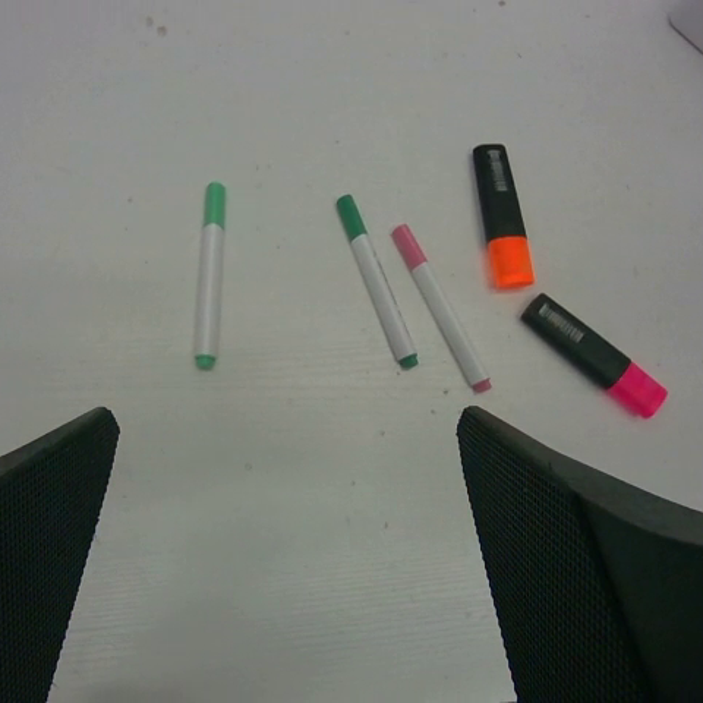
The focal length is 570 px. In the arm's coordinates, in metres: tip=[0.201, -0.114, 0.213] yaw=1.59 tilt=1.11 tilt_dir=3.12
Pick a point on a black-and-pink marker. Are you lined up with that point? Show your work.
Black-and-pink marker: at (604, 365)
Going straight down, the gripper lands at: (263, 484)
Gap right in the image ≈ 0.218 m
Gap up in the image ≈ 0.076 m
Image right, in the arm's axes = (cos(yaw), sin(yaw)) = (cos(1.59), sin(1.59)) = (-0.019, 1.000)
Image up, in the arm's axes = (-sin(yaw), cos(yaw)) = (-1.000, -0.019)
Move = gap right × image right + gap up × image up = 0.218 × (-0.019, 1.000) + 0.076 × (-1.000, -0.019) = (-0.080, 0.217) m
Target = tip + move = (0.201, -0.114) + (-0.080, 0.217) = (0.121, 0.103) m
Distance to move = √((-0.080)² + 0.217²) = 0.231 m
Lined up (within 0.02 m)? 0.231 ≥ 0.02, so no
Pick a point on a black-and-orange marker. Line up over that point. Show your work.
Black-and-orange marker: at (506, 240)
Going straight down, the gripper lands at: (263, 484)
Gap right in the image ≈ 0.158 m
Gap up in the image ≈ 0.159 m
Image right, in the arm's axes = (cos(yaw), sin(yaw)) = (cos(1.59), sin(1.59)) = (-0.019, 1.000)
Image up, in the arm's axes = (-sin(yaw), cos(yaw)) = (-1.000, -0.019)
Move = gap right × image right + gap up × image up = 0.158 × (-0.019, 1.000) + 0.159 × (-1.000, -0.019) = (-0.162, 0.155) m
Target = tip + move = (0.201, -0.114) + (-0.162, 0.155) = (0.039, 0.041) m
Distance to move = √((-0.162)² + 0.155²) = 0.224 m
Lined up to begin with (within 0.02 m)? 0.224 ≥ 0.02, so no
